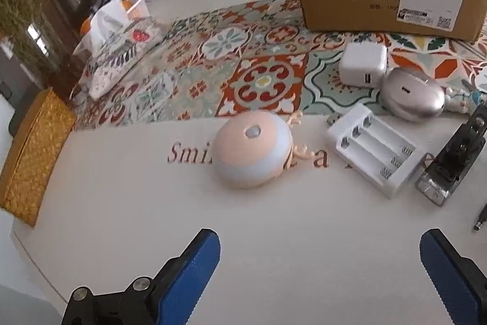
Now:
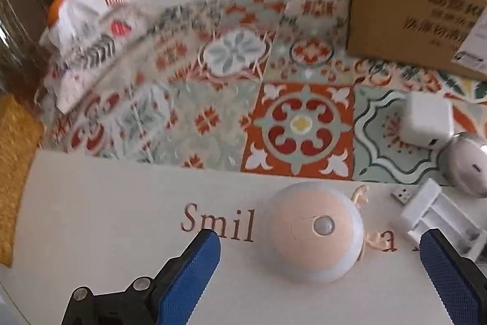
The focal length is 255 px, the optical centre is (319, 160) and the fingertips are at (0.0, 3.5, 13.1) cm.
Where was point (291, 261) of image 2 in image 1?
[227, 160]
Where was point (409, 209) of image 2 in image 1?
[335, 126]
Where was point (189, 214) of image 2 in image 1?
[174, 150]
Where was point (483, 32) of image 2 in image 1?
out of view
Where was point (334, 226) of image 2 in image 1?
[260, 132]
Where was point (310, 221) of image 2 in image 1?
[243, 129]
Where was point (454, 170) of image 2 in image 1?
[390, 99]
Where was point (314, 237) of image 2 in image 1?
[244, 140]
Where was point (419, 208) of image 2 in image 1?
[346, 126]
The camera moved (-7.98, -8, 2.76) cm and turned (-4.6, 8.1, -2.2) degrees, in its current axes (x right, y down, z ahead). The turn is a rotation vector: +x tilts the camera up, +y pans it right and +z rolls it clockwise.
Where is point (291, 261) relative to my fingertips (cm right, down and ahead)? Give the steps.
In image 1: (227, 160)
Lens distortion: small
Without the rotation = (227, 160) rotated by (4.6, -8.1, 2.2) degrees = (184, 134)
Disparity in y = 134 - 261 = -127 px
Pixels from centre = 134 - 160 = -26 px
Depth = (focal length × move down - pixels from centre × move ahead) / disparity = (255 × (-8) - (-26) × 2.76) / (-127) = (-2040 - (-71.76)) / (-127) = -1968.24 / (-127) = 15.5 cm
Right of the camera ≈ -1.9 cm
Down from the camera ≈ 6.5 cm
Offset = (right, down, depth) - fingertips = (-1.9, 6.5, 15.5) - (0.0, 3.5, 13.1) = (-1.9, 3.0, 2.4) cm
If I closed now, would that point be between the fingertips? no
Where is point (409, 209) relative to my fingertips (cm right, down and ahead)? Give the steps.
In image 1: (335, 126)
Lens distortion: small
Without the rotation = (335, 126) rotated by (4.6, -8.1, 2.2) degrees = (301, 105)
Disparity in x = 301 - 409 = -108 px
Pixels from centre = 301 - 319 = -18 px
Depth = (focal length × move right - pixels from centre × move ahead) / disparity = (255 × (-7.98) - (-18) × 2.76) / (-108) = (-2034.9 - (-49.68)) / (-108) = -1985.22 / (-108) = 18.4 cm
Right of the camera ≈ 6.9 cm
Down from the camera ≈ 3.7 cm
Offset = (right, down, depth) - fingertips = (6.9, 3.7, 18.4) - (0.0, 3.5, 13.1) = (6.9, 0.2, 5.3) cm
If I closed now, would that point be between the fingertips? no
